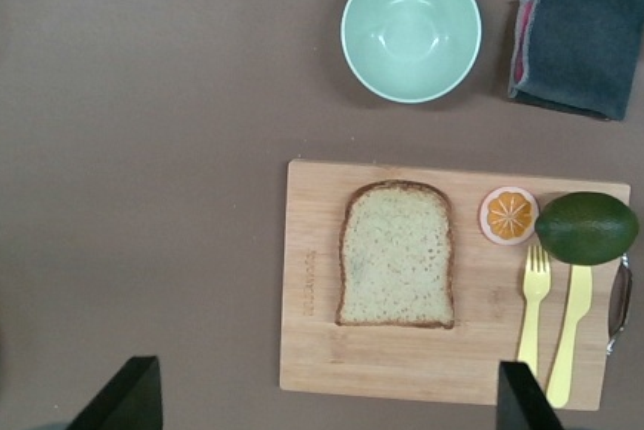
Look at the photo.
The TCP must translate sideways to align with the blue bowl at (409, 28), by five centimetres to the right.
The up/down move of the end effector in its own frame that lines it up with the blue bowl at (409, 28) is fourteen centimetres up.
Along where the gripper points, the separation between its tips and the blue bowl at (409, 28) is thirty-nine centimetres.
Depth-wise, along the approach, the cutting board at (373, 362) lies in front of the fingers by forty centimetres.
Horizontally, the cutting board at (373, 362) is offset from the gripper to the right.
